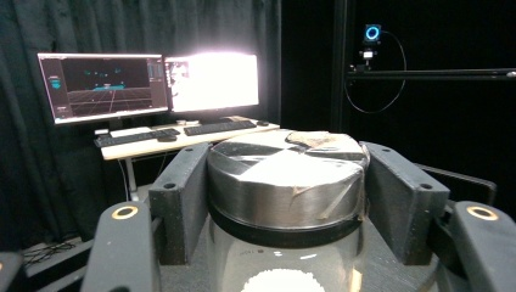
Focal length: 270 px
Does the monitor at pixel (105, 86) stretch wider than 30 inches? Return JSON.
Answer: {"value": false}
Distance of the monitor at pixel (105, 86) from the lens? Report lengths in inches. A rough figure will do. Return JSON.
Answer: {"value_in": 59}
